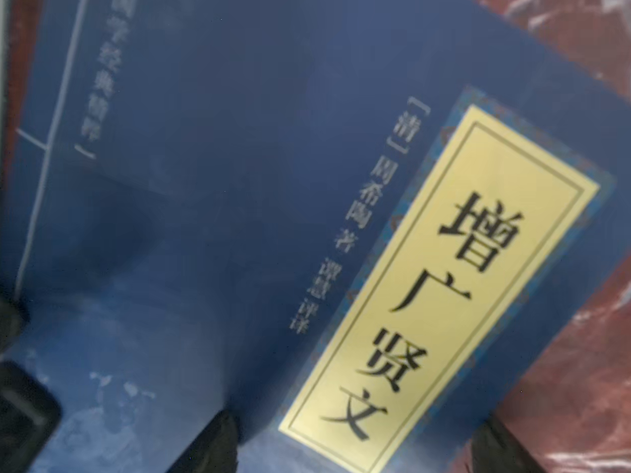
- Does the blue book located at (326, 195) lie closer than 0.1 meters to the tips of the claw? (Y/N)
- Y
